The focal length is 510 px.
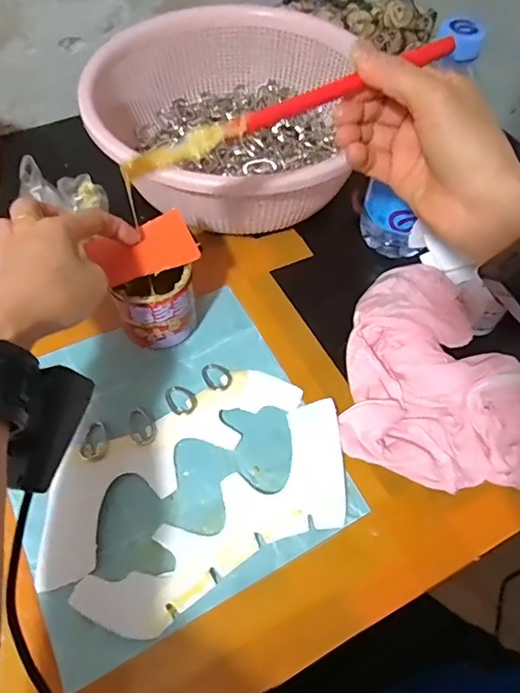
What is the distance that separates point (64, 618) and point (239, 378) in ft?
0.661

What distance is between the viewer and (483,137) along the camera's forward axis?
0.283 meters

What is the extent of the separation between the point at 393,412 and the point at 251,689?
0.202 meters

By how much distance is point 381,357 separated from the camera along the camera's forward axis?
41.5cm

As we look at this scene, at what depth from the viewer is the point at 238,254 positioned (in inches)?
19.48

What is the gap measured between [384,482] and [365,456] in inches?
0.88

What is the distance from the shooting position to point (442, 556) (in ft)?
1.133

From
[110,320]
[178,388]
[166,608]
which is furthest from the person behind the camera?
[110,320]

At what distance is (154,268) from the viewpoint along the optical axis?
0.387 metres

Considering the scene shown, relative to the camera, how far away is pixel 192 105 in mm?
581

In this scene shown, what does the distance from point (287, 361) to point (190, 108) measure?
0.335 meters

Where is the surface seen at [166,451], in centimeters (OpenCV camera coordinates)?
(-6.9, 7.8, 38.1)

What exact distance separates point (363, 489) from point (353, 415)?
0.055m

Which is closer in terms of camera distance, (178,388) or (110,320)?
(178,388)

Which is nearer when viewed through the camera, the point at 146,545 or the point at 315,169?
the point at 146,545

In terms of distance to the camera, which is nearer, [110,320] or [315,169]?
[315,169]

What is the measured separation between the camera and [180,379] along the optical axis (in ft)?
1.359

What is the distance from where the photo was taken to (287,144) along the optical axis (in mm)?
564

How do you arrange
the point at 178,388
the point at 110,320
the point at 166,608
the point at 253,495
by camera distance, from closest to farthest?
the point at 166,608, the point at 253,495, the point at 178,388, the point at 110,320

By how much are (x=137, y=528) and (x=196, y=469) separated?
56 mm

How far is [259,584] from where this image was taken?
13.27 inches

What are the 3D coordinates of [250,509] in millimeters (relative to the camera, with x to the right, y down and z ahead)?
(-6, 114, 359)

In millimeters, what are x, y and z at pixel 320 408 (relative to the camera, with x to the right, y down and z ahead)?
(47, 48, 399)
